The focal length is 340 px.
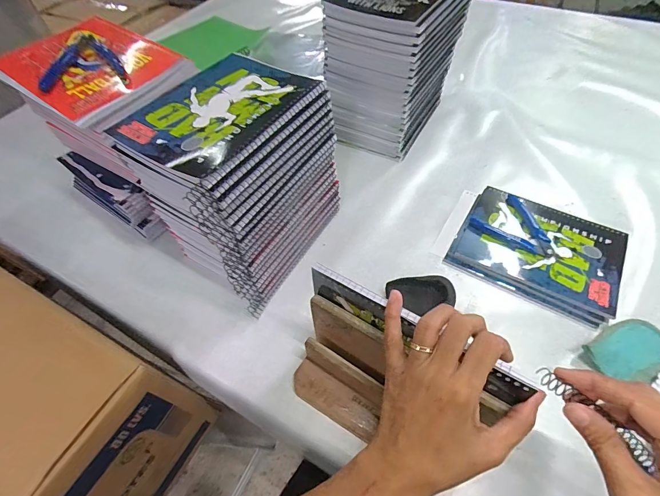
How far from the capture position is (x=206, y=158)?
1.083 feet

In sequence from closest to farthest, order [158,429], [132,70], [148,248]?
[132,70] → [158,429] → [148,248]

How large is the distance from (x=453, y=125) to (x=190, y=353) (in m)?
0.576

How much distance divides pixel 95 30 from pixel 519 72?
76.4 cm

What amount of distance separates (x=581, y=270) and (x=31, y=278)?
4.907 feet

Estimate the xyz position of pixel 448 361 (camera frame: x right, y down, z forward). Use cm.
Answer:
(8.7, 8.3, 25.4)

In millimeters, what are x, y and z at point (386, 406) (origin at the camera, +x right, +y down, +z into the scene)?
(45, 127, 276)

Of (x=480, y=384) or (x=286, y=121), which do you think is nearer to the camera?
(x=480, y=384)

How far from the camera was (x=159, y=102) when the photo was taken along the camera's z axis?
1.230ft

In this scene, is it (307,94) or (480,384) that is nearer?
(480,384)

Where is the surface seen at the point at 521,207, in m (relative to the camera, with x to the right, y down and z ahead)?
(0.281, -0.060, 0.506)

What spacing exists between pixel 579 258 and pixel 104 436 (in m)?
0.608

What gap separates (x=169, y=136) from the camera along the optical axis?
1.159 ft

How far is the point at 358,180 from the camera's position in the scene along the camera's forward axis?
1.909 ft

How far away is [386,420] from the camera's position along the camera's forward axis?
27.1 cm

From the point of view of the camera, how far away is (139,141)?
1.134 feet

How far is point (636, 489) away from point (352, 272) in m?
0.331

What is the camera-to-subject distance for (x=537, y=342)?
42.4 cm

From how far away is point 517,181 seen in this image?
563 millimetres

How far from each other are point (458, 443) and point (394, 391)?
5.5 centimetres

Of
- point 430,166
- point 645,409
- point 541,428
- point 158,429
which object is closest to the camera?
point 645,409

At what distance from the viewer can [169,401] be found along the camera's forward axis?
1.462 ft

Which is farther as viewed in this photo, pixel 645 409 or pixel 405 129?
pixel 405 129
